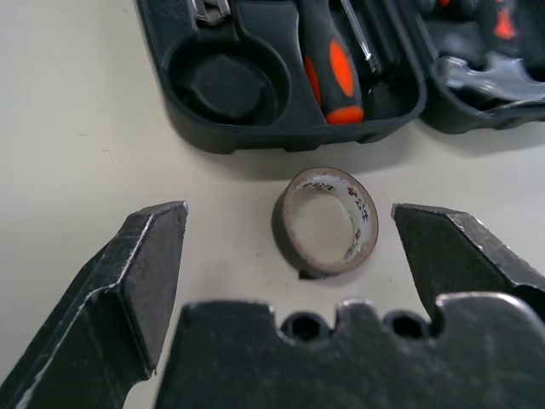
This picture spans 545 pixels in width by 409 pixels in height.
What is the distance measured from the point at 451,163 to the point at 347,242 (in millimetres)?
92

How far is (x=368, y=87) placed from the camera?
7.51 inches

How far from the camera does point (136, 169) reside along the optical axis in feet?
0.475

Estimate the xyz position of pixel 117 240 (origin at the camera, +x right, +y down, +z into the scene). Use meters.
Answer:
(-0.031, 0.008, 0.070)

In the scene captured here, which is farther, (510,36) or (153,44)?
(510,36)

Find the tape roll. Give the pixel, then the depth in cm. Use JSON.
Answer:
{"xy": [325, 221], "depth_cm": 16.6}

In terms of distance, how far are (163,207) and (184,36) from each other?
0.333 ft

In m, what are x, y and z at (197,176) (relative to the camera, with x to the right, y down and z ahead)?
(-0.032, -0.012, 0.153)

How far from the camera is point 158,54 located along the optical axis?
14.5cm

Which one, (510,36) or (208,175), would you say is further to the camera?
(510,36)

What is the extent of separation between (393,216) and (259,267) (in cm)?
6.4

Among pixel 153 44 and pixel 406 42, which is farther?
pixel 406 42

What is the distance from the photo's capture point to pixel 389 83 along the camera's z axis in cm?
18.8

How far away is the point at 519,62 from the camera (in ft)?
0.675

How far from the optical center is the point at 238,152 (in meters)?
0.164

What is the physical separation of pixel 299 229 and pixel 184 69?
0.296ft

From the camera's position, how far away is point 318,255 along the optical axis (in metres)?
0.158

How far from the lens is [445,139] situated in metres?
0.206
